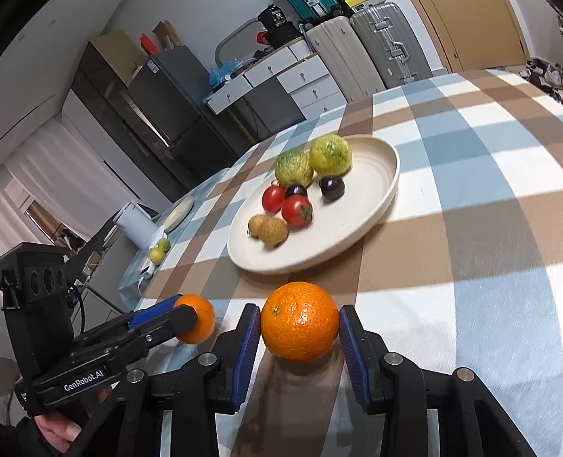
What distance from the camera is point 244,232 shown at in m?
0.293

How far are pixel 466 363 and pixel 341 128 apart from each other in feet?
1.343

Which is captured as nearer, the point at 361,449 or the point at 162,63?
the point at 361,449

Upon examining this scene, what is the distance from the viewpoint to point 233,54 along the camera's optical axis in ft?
6.767

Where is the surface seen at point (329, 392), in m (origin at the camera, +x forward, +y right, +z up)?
(0.121, 0.028, -0.097)

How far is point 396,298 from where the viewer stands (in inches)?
5.55

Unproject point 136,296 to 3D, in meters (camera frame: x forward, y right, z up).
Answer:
(0.947, -0.659, -0.288)

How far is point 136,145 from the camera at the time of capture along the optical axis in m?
2.715

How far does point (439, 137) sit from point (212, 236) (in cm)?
35.6

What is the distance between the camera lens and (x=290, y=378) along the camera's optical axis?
5.63 inches

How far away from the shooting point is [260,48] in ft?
6.345

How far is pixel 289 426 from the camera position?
0.381ft

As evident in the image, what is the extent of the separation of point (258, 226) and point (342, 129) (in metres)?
0.253

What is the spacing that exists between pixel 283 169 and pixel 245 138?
2.405 metres

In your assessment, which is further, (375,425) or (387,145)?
(387,145)

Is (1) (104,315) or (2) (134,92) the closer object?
(1) (104,315)

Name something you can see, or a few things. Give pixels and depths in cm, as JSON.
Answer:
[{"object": "cream plate", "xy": [368, 199], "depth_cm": 22.2}, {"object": "white jug", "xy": [136, 227], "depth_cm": 109.6}]

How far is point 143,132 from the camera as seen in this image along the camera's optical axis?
8.345 feet
